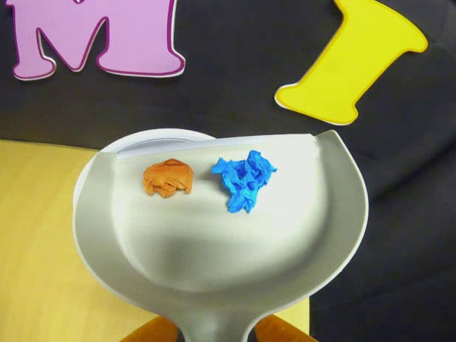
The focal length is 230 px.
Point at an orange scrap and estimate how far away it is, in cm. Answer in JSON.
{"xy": [169, 176], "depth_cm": 16.7}
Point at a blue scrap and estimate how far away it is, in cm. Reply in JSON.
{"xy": [247, 172], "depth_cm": 15.9}
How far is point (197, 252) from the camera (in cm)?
14.8
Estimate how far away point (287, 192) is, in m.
0.16
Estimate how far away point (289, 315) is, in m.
0.25
